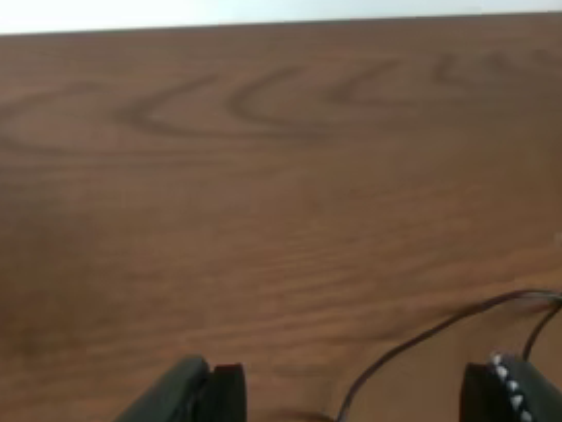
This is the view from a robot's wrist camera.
Which is the more distant of the surface at <138, 217> and the surface at <122, 5>?
surface at <122, 5>

What's the depth of the surface at <83, 73> in this frame (millimeters)? No need to be exact.
578

Are the camera and the surface at <163, 132> separated by more than 1400mm? Yes or no?
No

I'm trying to figure out if the surface at <344, 336> or the surface at <219, 44> is closer to the camera. Which?
surface at <344, 336>

How far away from the viewer does the surface at <278, 420> sit (millimeters)? No need to be exact.
457

How much distance lies between the surface at <138, 217> and the surface at <163, 132>, point to point (millimeters)? No need to be exact.
86

